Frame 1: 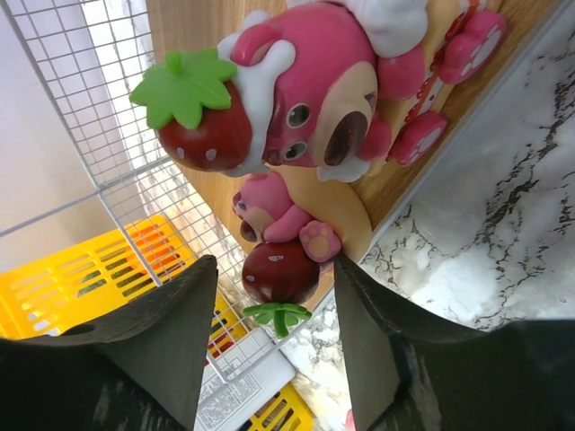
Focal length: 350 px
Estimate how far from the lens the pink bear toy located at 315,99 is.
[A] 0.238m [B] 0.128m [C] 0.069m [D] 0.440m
[C] 0.069m
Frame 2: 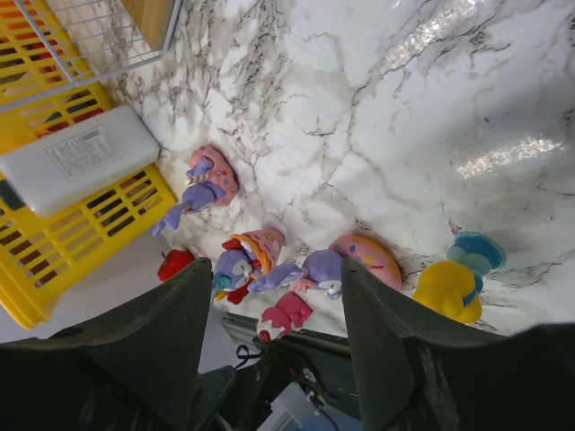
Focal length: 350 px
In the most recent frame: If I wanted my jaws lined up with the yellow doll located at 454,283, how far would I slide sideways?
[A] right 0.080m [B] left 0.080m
[A] right 0.080m
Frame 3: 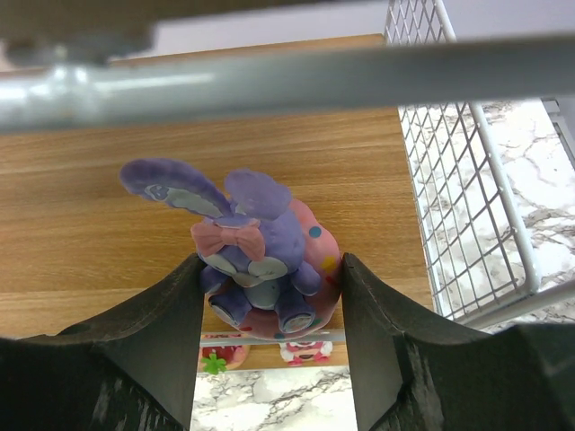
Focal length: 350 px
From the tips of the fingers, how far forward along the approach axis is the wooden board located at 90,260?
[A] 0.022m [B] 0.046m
[A] 0.022m
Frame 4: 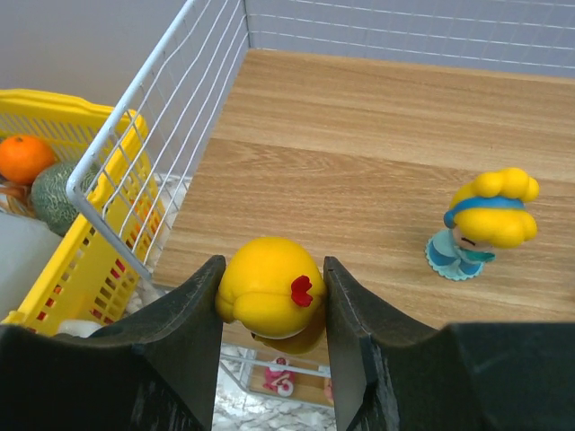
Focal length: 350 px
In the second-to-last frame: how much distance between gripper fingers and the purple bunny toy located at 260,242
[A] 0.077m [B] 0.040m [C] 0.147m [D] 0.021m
[B] 0.040m
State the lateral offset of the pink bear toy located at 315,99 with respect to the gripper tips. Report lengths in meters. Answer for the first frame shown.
Right 0.011m
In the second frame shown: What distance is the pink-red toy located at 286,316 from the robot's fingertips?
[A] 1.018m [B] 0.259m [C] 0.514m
[B] 0.259m
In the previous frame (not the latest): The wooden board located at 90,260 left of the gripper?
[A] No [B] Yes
[B] Yes
